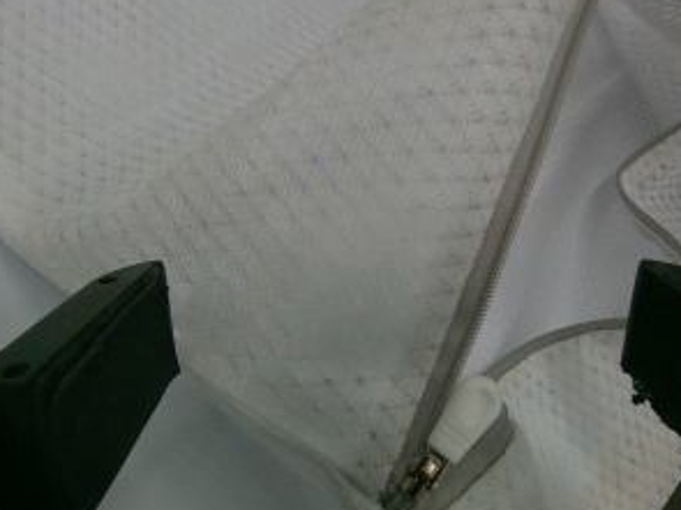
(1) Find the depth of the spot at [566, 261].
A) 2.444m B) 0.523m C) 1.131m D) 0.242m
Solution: D
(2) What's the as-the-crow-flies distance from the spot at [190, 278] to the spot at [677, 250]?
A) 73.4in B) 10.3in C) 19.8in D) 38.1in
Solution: B
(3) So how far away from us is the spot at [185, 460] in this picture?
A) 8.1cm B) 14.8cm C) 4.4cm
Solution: B
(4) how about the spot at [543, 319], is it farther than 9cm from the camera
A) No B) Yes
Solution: B
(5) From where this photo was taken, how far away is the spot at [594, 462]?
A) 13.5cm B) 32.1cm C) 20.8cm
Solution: C
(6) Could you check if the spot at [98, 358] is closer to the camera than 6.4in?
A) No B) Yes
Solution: B
